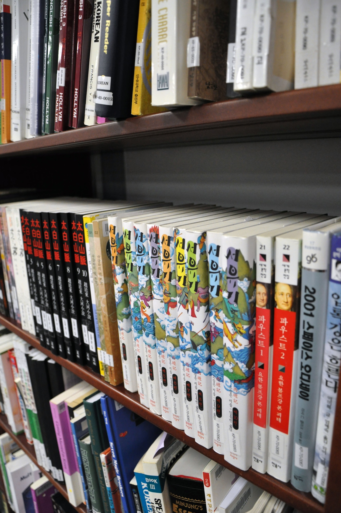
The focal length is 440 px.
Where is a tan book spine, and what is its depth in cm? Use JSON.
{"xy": [107, 300], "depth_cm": 59.1}
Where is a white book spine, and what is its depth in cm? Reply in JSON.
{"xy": [284, 357], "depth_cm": 41.1}
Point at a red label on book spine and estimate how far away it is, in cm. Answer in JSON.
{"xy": [282, 370], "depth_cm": 41.5}
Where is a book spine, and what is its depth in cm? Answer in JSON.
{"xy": [309, 352], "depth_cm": 39.4}
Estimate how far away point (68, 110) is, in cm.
60.9
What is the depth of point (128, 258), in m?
0.538
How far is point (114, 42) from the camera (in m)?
0.470
